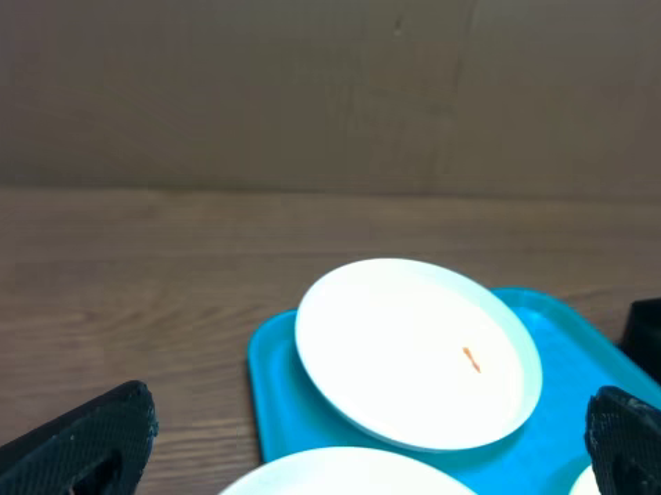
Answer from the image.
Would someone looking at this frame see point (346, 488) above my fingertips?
No

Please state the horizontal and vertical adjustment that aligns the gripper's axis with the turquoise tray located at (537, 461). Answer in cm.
Right: 10.9 cm, down: 18.1 cm

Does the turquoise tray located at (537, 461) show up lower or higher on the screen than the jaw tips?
Lower

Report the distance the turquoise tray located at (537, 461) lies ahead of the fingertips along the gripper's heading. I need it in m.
0.130 m

